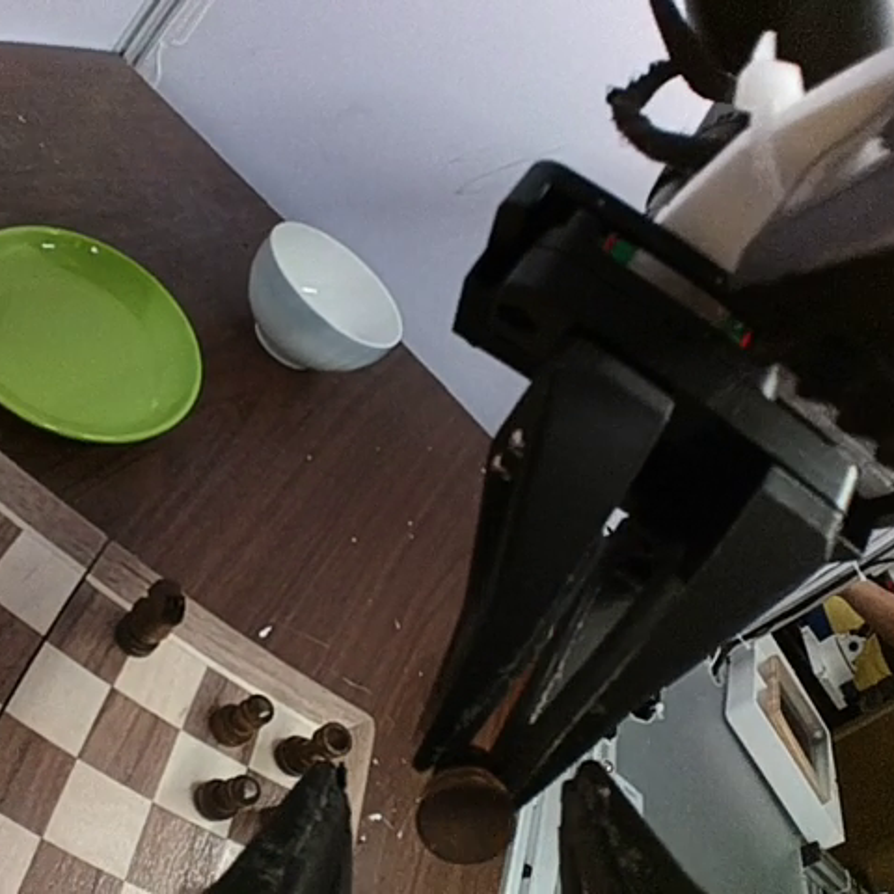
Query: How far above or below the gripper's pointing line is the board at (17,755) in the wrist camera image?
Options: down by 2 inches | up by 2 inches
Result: down by 2 inches
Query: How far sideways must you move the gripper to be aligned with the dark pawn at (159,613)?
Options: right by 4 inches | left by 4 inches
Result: left by 4 inches
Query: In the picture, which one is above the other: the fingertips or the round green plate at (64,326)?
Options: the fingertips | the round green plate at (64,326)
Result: the round green plate at (64,326)
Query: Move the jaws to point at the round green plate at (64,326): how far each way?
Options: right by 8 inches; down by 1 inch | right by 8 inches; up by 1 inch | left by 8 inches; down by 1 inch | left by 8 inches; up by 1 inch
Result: left by 8 inches; up by 1 inch
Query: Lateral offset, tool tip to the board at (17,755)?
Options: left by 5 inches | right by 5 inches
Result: left by 5 inches
